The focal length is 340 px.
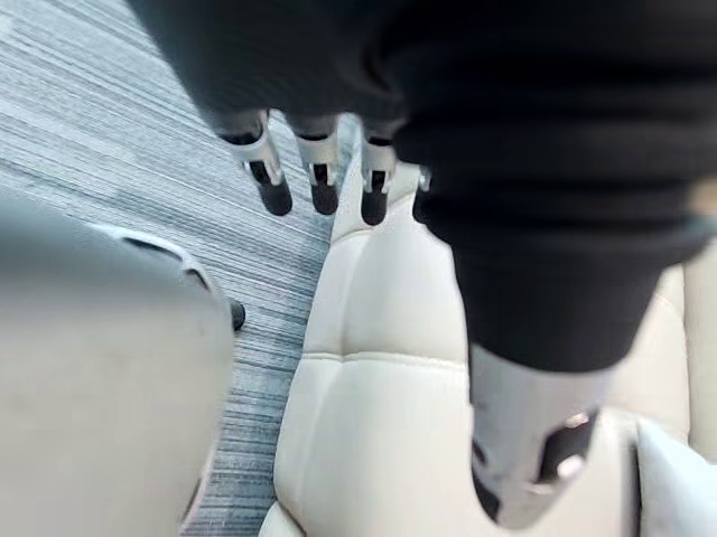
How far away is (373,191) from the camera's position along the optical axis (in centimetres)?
16.8

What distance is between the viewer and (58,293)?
145mm

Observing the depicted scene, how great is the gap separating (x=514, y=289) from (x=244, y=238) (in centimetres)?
58.7

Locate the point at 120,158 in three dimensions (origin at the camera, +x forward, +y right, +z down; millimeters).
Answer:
(533, -388, -190)

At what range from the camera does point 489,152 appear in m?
0.049

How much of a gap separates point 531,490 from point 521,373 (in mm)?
43

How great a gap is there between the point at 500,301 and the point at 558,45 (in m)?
0.036

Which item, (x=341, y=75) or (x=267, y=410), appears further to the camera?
(x=267, y=410)

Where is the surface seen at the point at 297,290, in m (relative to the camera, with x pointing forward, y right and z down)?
(0.615, -0.128, 0.020)

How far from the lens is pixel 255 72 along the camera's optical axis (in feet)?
0.224

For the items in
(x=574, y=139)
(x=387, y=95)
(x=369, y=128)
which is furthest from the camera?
(x=369, y=128)

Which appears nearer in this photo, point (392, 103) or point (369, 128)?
point (392, 103)

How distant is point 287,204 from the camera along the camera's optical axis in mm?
186

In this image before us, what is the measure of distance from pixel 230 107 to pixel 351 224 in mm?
457

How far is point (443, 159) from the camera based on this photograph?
0.176 ft

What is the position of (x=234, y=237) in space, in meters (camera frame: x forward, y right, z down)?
(0.580, -0.228, -0.071)

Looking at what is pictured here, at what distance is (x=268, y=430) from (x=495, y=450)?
1.816ft

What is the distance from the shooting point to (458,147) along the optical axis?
0.051 metres

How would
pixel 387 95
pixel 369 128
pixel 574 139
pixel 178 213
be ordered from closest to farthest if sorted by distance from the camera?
1. pixel 574 139
2. pixel 387 95
3. pixel 369 128
4. pixel 178 213

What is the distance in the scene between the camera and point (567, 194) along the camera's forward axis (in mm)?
46

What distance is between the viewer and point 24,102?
491 mm

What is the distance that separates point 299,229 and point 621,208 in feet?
2.034

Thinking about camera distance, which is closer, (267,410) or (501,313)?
(501,313)
